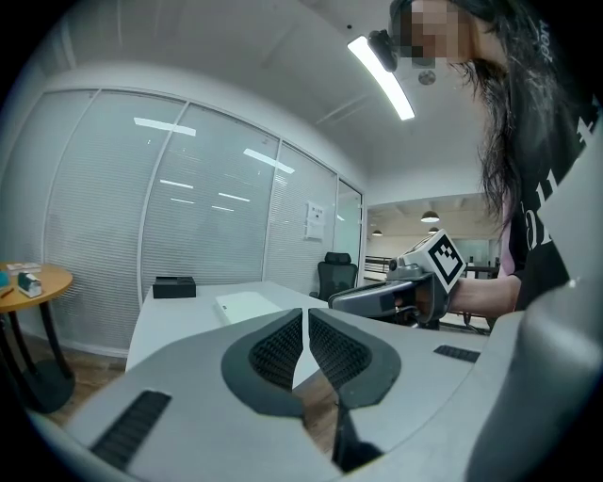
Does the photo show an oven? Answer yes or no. No.
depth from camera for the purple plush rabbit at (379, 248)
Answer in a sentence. The camera can't see the purple plush rabbit from here.
